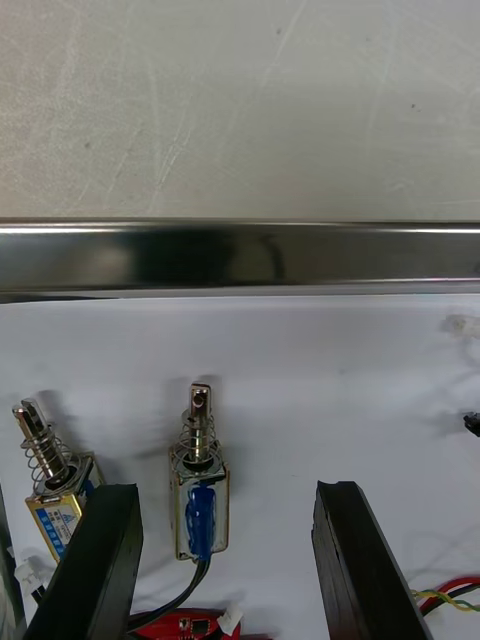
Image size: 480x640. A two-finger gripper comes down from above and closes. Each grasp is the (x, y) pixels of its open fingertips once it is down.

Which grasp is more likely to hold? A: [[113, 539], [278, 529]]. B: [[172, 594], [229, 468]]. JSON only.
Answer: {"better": "A", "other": "too_narrow"}

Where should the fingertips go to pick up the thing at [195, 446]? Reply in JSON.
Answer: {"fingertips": [[130, 521], [258, 526]]}

